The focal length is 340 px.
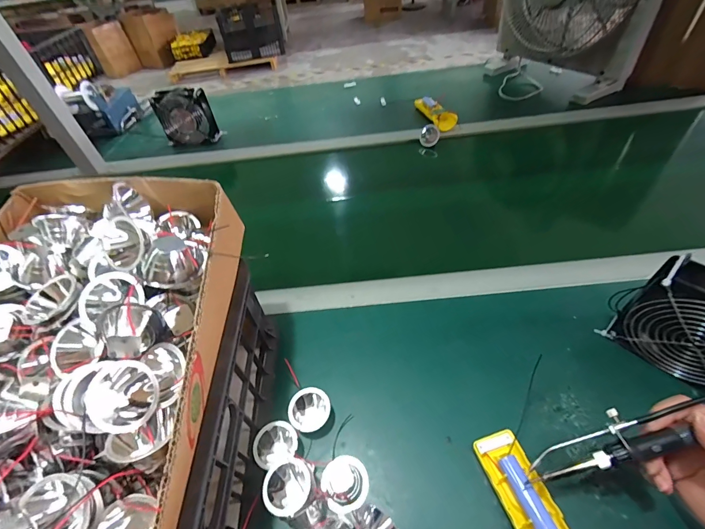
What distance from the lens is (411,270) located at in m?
1.132

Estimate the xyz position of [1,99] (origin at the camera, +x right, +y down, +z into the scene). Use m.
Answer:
(-0.777, -0.366, 0.751)

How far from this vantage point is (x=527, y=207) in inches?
45.98

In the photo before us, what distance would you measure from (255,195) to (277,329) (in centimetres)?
61.0

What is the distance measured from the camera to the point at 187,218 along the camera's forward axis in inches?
14.12

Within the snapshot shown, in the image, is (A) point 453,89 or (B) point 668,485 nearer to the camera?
(B) point 668,485

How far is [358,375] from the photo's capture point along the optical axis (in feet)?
1.397

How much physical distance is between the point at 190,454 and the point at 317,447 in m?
0.162

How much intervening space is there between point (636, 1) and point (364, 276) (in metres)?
0.874

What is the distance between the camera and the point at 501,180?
47.06 inches

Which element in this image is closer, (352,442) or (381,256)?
(352,442)

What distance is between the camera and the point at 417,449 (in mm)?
365

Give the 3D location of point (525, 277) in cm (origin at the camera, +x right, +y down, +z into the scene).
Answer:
(26.5, 1.9, 52.1)

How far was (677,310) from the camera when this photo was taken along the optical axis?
336mm

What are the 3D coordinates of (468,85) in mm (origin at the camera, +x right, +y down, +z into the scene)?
(350, -539, 1025)

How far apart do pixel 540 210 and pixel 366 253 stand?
0.598 meters

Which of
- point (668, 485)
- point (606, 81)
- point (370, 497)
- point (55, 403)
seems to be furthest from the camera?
point (606, 81)

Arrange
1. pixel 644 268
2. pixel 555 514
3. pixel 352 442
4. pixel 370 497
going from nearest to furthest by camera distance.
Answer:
pixel 555 514 → pixel 370 497 → pixel 352 442 → pixel 644 268

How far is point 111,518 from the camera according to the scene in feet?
0.746

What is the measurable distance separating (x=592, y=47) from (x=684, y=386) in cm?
75.4

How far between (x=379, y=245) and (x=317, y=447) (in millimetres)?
765

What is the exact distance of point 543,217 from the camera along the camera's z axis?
3.719ft

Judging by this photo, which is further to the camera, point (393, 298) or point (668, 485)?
point (393, 298)
